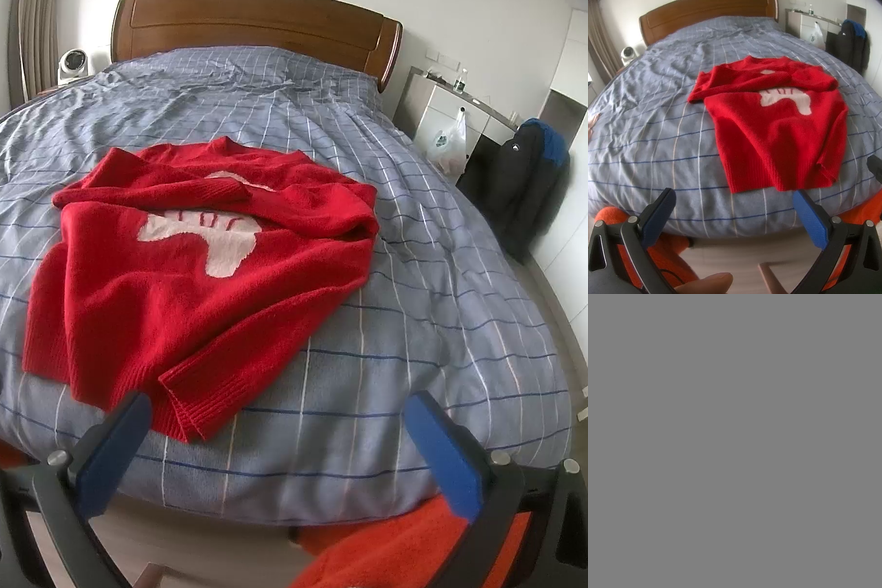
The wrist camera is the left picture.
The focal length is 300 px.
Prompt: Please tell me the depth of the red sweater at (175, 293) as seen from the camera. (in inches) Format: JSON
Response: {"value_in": 8.7}

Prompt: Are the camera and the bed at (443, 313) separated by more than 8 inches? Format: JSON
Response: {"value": true}

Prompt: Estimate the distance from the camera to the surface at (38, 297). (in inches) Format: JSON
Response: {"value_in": 7.7}

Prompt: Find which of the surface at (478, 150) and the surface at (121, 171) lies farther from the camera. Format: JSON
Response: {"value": "surface at (478, 150)"}

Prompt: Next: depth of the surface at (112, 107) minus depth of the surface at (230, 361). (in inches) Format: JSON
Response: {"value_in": 14.7}

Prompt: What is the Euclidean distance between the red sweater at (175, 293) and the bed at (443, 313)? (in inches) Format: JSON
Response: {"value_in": 11.1}

